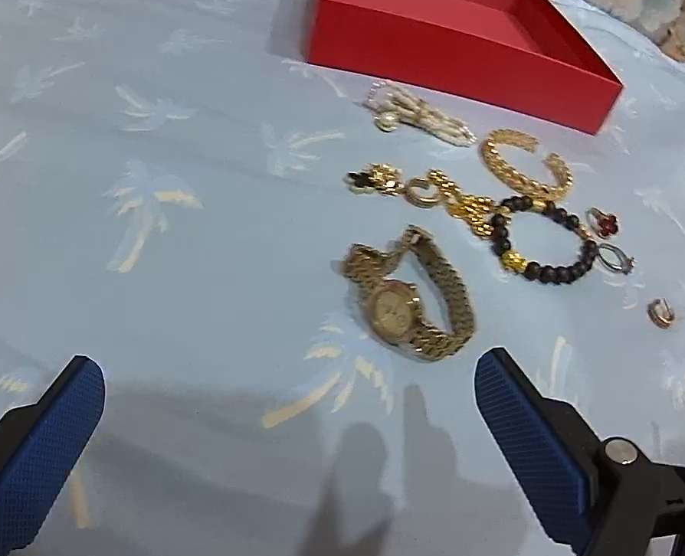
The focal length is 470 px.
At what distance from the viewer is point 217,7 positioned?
1.076 ft

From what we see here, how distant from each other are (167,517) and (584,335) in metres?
0.18

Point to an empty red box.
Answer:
(447, 44)

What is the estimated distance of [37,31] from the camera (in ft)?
0.84

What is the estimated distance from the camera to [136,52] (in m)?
0.26

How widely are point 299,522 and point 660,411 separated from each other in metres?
0.16

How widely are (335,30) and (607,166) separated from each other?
0.22m

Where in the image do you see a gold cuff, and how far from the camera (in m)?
(523, 163), 0.272 m

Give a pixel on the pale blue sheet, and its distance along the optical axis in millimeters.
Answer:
(56, 182), 174 millimeters

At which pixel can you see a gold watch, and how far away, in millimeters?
(412, 297), 158 millimeters

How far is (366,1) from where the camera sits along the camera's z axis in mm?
395

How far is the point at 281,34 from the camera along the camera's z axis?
0.31 m

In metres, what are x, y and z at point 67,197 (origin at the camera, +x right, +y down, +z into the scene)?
(-0.114, -0.032, 0.171)

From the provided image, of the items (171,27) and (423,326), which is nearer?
(423,326)

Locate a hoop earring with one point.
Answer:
(663, 312)

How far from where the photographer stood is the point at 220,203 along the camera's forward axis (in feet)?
0.62

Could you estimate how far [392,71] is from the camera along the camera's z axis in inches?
11.66

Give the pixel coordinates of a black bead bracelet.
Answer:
(546, 240)

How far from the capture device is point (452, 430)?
0.15m

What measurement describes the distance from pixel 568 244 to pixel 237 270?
0.17 m

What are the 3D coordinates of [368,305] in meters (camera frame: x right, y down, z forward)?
(0.010, 0.010, 0.170)

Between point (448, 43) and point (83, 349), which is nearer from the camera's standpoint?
point (83, 349)

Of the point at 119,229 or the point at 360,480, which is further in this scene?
the point at 119,229
